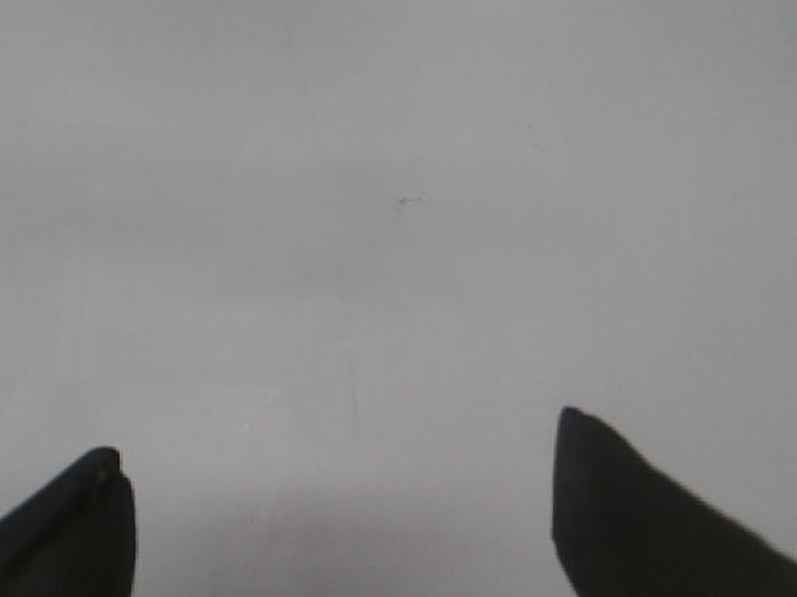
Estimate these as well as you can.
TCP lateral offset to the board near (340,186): 2 millimetres to the left
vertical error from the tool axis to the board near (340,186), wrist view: 14 millimetres up
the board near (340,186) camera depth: 282 millimetres
